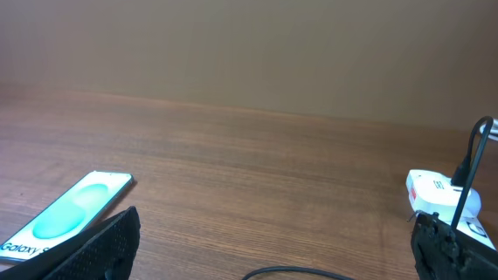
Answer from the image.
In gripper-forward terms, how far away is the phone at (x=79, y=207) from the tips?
Roughly 19.5 cm ahead of the tips.
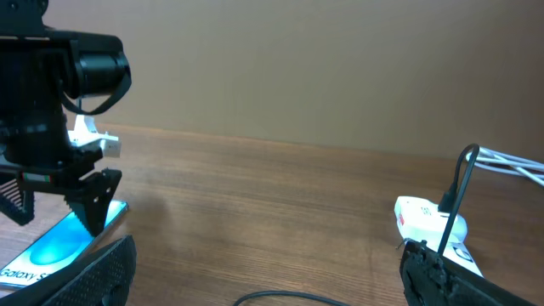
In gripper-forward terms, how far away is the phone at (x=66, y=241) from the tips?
Roughly 17.9 cm ahead of the tips.
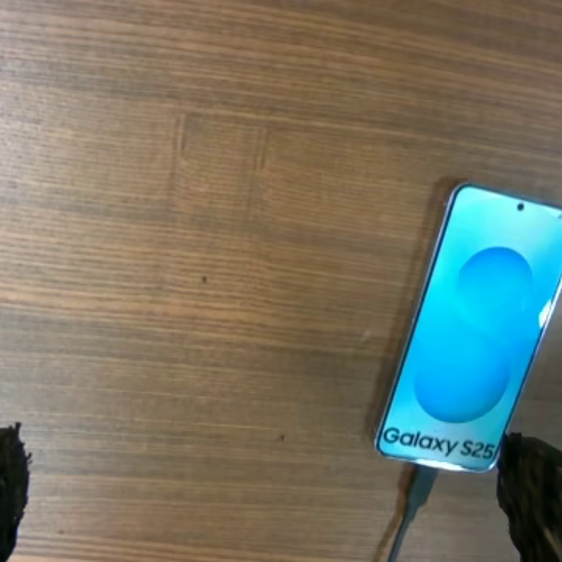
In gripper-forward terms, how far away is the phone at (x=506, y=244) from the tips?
Roughly 15.7 cm ahead of the tips.
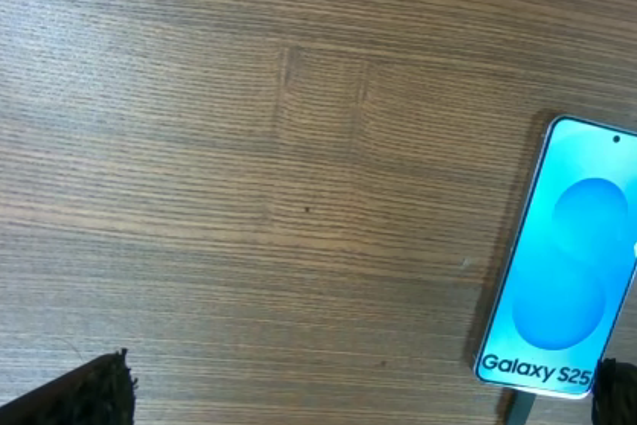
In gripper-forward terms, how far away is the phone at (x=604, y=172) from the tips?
Roughly 15.7 cm ahead of the tips.
